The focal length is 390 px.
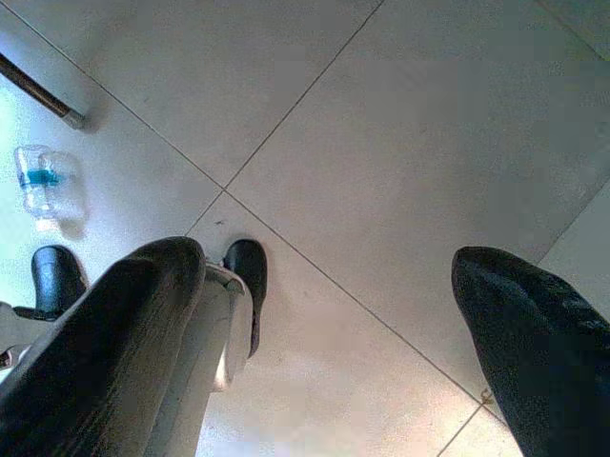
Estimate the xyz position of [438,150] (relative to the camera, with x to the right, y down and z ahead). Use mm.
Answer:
(214, -117, 618)

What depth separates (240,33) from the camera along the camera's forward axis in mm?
606

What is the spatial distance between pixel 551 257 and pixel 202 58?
643mm

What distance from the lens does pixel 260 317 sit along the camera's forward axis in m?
0.632

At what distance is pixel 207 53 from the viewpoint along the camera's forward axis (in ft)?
1.989

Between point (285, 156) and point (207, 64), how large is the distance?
7.47 inches

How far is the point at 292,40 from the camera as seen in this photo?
1.995 ft

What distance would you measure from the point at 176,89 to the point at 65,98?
0.176 meters

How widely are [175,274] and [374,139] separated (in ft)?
1.875

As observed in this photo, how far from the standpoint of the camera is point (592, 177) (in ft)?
2.054

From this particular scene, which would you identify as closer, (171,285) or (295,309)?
(171,285)

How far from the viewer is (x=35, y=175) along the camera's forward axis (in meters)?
0.598

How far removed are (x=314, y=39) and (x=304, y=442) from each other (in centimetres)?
65.6

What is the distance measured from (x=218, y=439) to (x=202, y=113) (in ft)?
1.748

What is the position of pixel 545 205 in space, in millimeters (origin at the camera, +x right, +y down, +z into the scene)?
(392, -31, 627)

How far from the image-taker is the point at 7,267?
61.5 cm

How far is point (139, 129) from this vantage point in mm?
610

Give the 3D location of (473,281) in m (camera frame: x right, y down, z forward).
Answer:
(0.037, 0.013, 0.086)

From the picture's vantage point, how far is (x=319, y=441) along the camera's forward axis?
640mm
